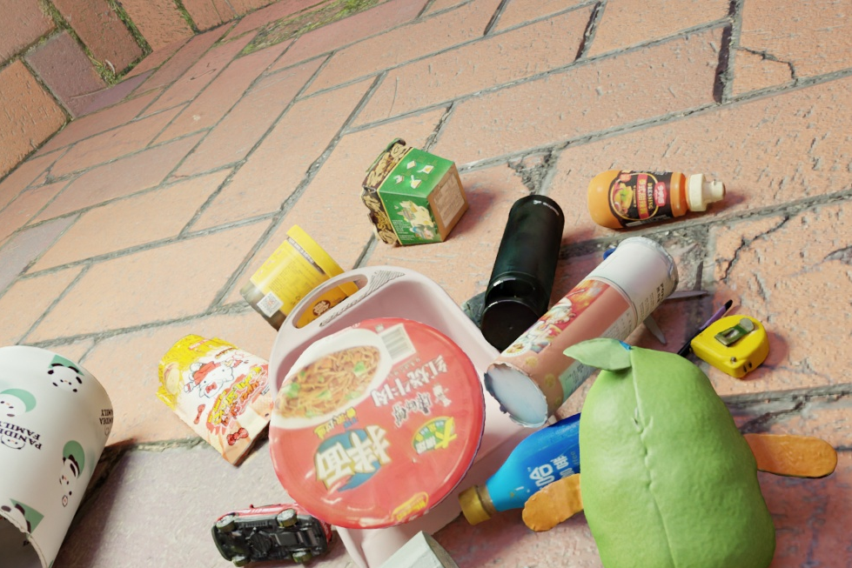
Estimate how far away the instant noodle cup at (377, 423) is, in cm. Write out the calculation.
Edge pixels: (270, 422), (485, 422)
Actual span parallel to the image plane ~ 19.2 cm
Span in pixels = 485 - 270 = 215 px
Focal length ~ 800 px
Depth = focal length * actual span / span in pixels = 800 * 19.2 / 215 = 71.4 cm
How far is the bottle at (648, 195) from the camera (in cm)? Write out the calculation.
Edge pixels: (587, 195), (725, 195)
Actual span parallel to the image plane ~ 15.5 cm
Span in pixels = 725 - 587 = 138 px
Depth = focal length * actual span / span in pixels = 800 * 15.5 / 138 = 89.9 cm
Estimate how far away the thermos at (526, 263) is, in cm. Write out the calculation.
Edge pixels: (541, 194), (502, 351)
Actual span parallel to the image plane ~ 17.3 cm
Span in pixels = sqrt((541 - 502)**2 + (351 - 194)**2) = 162 px
Depth = focal length * actual span / span in pixels = 800 * 17.3 / 162 = 85.4 cm
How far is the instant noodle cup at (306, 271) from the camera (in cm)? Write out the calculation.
Edge pixels: (328, 253), (263, 318)
Actual span parallel to the image plane ~ 11.9 cm
Span in pixels = sqrt((328 - 263)**2 + (318 - 253)**2) = 92 px
Depth = focal length * actual span / span in pixels = 800 * 11.9 / 92 = 103.5 cm
